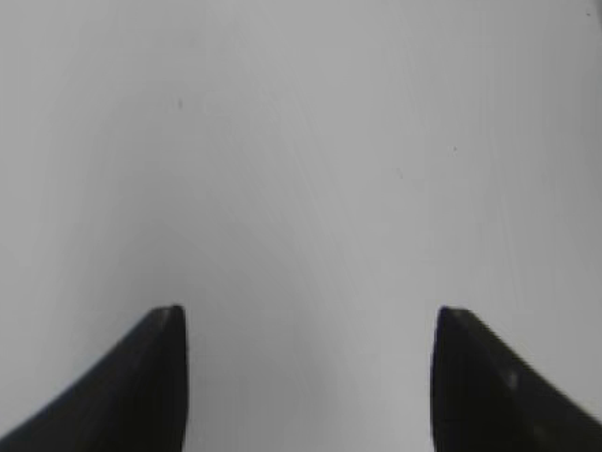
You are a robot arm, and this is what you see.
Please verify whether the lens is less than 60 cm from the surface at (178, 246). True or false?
true
